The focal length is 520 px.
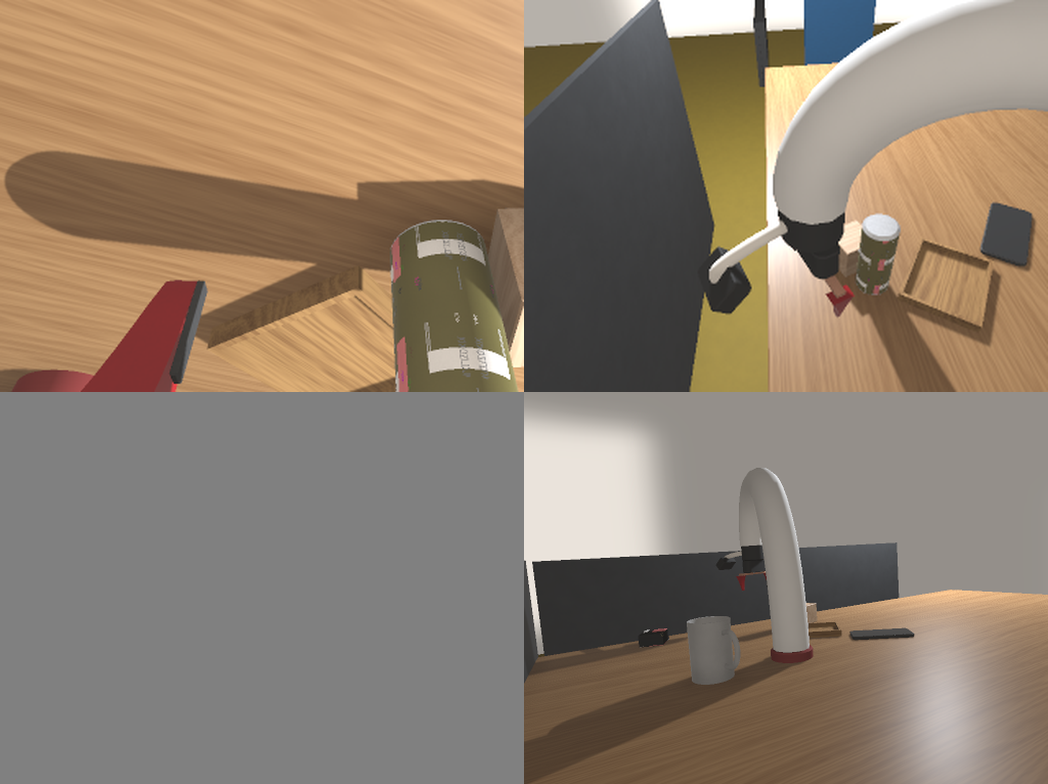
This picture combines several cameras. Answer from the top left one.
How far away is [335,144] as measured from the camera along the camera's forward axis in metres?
0.243

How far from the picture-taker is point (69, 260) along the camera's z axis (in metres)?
0.333

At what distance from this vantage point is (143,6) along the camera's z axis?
0.211 meters

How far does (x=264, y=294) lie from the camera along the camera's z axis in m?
0.334

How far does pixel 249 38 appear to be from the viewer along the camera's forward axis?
0.212 metres

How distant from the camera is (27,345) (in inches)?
16.15

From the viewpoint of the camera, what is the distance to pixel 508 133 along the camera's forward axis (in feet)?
0.729

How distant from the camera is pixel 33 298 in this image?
14.40 inches

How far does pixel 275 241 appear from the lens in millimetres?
297
